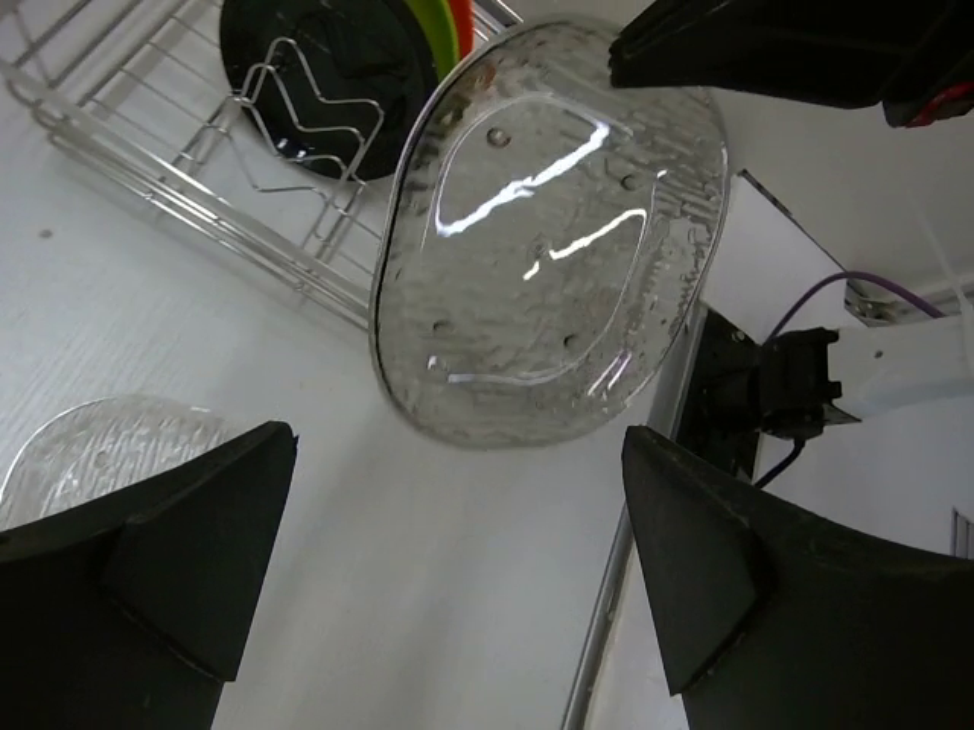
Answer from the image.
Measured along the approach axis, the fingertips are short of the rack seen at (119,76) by 330 mm.
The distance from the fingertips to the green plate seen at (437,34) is 341 mm.
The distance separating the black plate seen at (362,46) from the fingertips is 340 mm.
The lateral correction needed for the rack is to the left.
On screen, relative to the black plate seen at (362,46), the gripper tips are lower.
